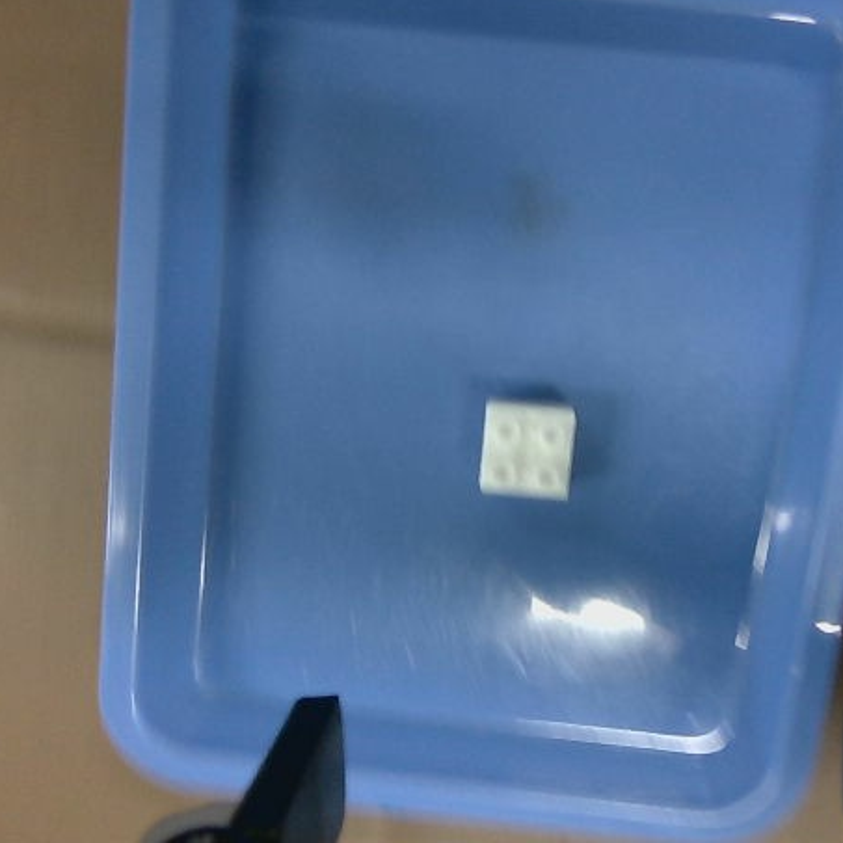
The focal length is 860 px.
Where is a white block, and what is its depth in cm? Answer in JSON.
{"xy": [529, 438], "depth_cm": 31.3}
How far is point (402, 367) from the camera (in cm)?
33.1
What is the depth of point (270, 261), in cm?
32.6
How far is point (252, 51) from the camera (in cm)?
31.4
